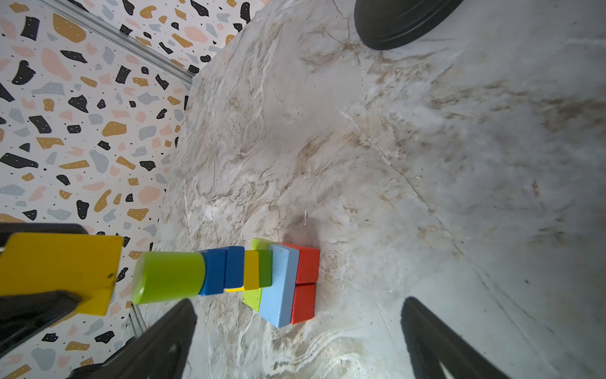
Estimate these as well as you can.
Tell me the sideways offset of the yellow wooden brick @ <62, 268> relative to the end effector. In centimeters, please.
Something like 10.9 centimeters left.

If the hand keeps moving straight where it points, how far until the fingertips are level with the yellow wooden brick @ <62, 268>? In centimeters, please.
1.2 centimeters ahead.

